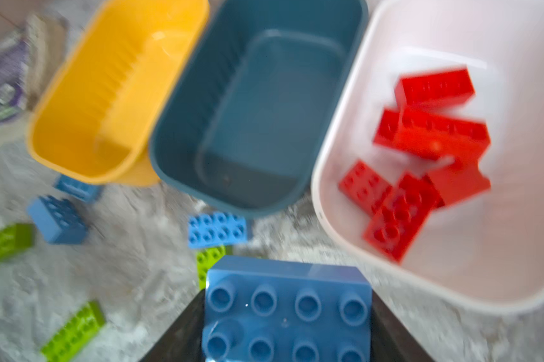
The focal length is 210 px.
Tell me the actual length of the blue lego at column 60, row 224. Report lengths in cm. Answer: 6.8
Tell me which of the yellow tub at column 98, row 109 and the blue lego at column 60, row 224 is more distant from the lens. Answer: yellow tub
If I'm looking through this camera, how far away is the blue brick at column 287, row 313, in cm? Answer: 8.0
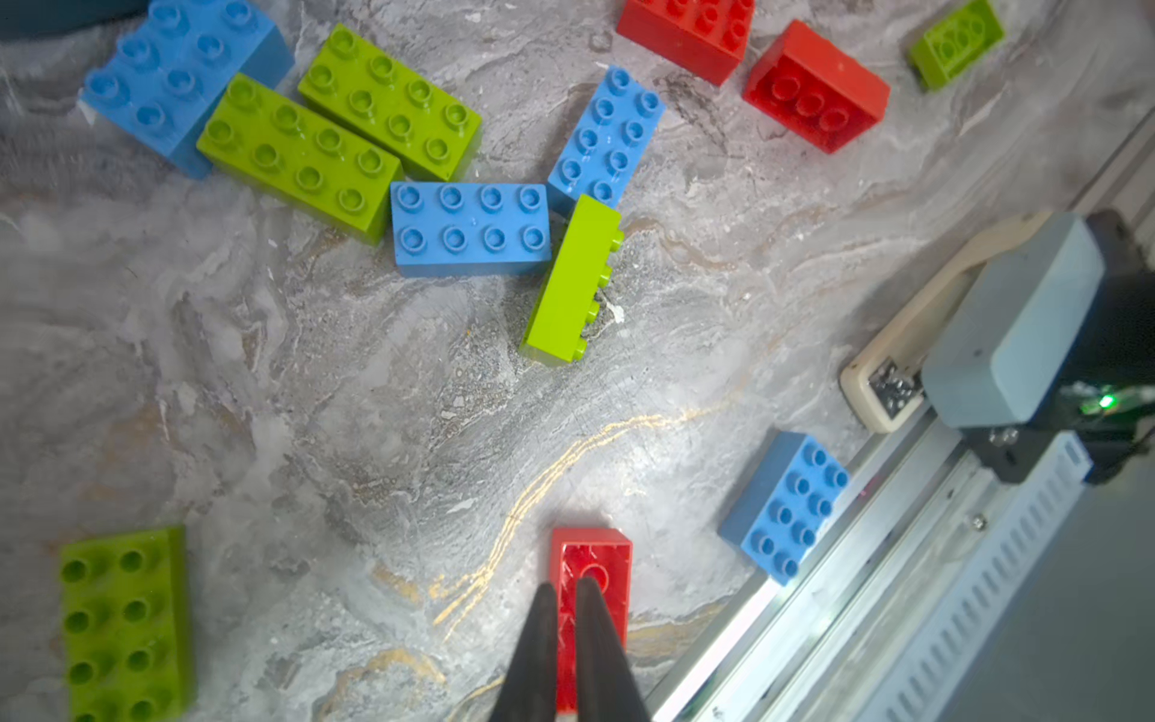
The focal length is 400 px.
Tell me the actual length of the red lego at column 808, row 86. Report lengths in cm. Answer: 6.6
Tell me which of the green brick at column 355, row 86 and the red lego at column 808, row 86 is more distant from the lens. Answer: red lego
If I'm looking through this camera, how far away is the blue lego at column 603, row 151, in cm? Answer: 18.3
